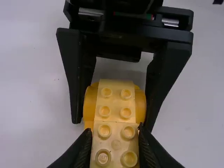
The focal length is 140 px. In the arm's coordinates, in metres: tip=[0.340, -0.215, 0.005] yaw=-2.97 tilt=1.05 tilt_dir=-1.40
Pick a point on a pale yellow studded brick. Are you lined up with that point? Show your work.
Pale yellow studded brick: at (115, 141)
Spot straight below the gripper: (115, 134)
Error right in the picture ≈ 0.000 m
Error up in the picture ≈ -0.004 m
Picture right, in the arm's axes = (cos(yaw), sin(yaw)) = (cos(-2.97), sin(-2.97)) = (-0.985, -0.171)
Picture up, in the arm's axes = (-sin(yaw), cos(yaw)) = (0.171, -0.985)
Move = error right * picture right + error up * picture up = 0.000 * (-0.985, -0.171) + (-0.004) * (0.171, -0.985) = (-0.001, 0.004) m
Goal = tip + move = (0.340, -0.215) + (-0.001, 0.004) = (0.339, -0.211) m
Distance to move = sqrt((-0.001)^2 + 0.004^2) = 0.004 m
Lined up (within 0.02 m)? 0.004 < 0.02, so yes
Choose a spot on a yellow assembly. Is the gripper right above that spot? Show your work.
Yellow assembly: at (139, 105)
Spot straight below the gripper: (115, 134)
Error right in the picture ≈ 0.020 m
Error up in the picture ≈ 0.024 m
Picture right, in the arm's axes = (cos(yaw), sin(yaw)) = (cos(-2.97), sin(-2.97)) = (-0.985, -0.171)
Picture up, in the arm's axes = (-sin(yaw), cos(yaw)) = (0.171, -0.985)
Move = error right * picture right + error up * picture up = 0.020 * (-0.985, -0.171) + 0.024 * (0.171, -0.985) = (-0.016, -0.027) m
Goal = tip + move = (0.340, -0.215) + (-0.016, -0.027) = (0.324, -0.242) m
Distance to move = sqrt((-0.016)^2 + (-0.027)^2) = 0.031 m
Lined up (within 0.02 m)? 0.031 >= 0.02, so no
